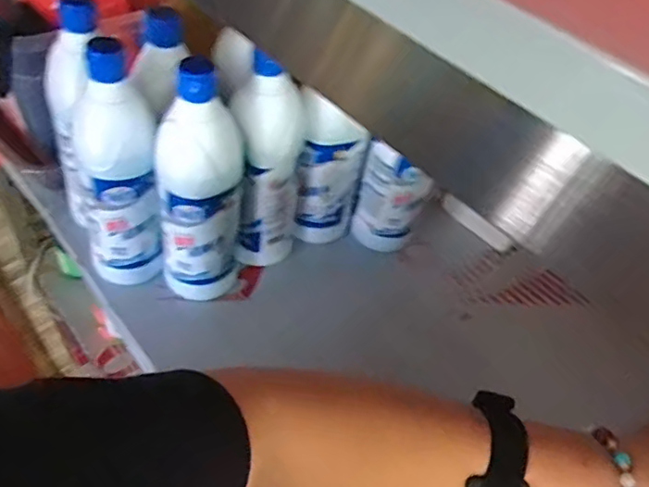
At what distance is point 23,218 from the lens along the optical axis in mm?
1039

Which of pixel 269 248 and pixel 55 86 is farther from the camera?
pixel 269 248

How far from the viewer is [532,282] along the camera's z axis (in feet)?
2.006

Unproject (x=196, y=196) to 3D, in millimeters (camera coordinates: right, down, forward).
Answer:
(-101, -37, 453)

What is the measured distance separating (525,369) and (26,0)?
667 mm

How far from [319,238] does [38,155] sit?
0.305m

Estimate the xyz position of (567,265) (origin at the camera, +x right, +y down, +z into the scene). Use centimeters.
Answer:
(25.0, 2.2, 60.5)

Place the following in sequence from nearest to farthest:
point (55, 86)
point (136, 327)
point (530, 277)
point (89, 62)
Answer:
point (89, 62)
point (55, 86)
point (136, 327)
point (530, 277)

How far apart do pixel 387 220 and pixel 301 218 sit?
0.087m

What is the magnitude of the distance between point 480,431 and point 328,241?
0.315 meters

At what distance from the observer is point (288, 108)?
1.532ft

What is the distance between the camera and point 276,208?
0.534 metres

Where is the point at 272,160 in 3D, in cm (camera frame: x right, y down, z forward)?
(-4.4, -7.0, 48.8)

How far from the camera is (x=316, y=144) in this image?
0.517 m

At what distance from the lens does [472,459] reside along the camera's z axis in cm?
32.6

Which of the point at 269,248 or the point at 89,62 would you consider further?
the point at 269,248

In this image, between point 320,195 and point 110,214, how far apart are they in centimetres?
19.7

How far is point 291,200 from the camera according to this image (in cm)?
54.6

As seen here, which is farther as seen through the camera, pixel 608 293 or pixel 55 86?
pixel 608 293

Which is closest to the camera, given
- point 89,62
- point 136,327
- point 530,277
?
point 89,62

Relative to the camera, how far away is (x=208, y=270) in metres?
0.512

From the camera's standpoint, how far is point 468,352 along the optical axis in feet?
2.002

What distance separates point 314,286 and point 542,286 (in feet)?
0.776
